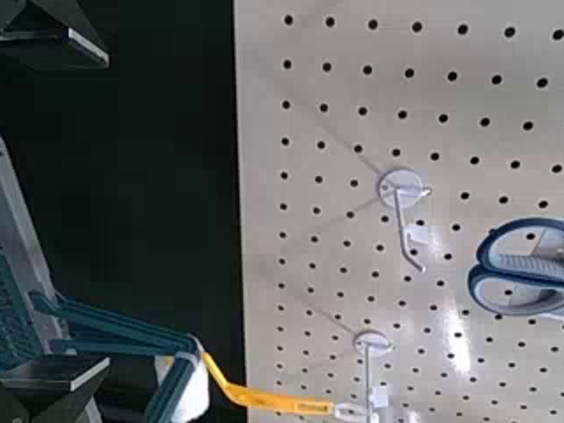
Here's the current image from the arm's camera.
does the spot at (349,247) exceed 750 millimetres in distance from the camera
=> No.
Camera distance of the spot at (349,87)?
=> 276 millimetres.
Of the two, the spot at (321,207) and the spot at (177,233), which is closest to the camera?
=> The spot at (321,207).
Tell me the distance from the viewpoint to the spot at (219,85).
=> 310 millimetres.
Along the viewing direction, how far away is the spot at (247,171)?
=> 325 millimetres.
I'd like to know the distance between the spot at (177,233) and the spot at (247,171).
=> 115 millimetres.
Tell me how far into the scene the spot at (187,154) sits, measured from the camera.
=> 345 millimetres.
